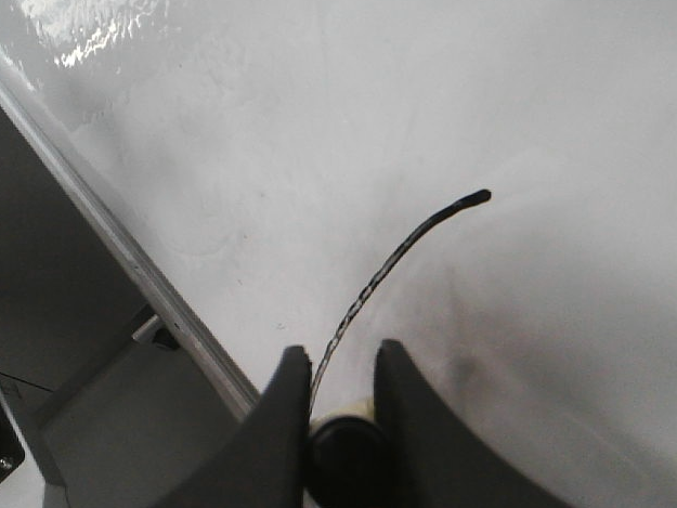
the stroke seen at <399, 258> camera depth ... 18 centimeters.
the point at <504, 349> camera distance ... 16 centimeters.
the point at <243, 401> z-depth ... 25 centimeters.
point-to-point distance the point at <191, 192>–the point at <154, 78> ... 7 centimeters.
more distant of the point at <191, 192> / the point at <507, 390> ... The point at <191, 192>.
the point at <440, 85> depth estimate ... 17 centimeters.
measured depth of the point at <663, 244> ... 13 centimeters.
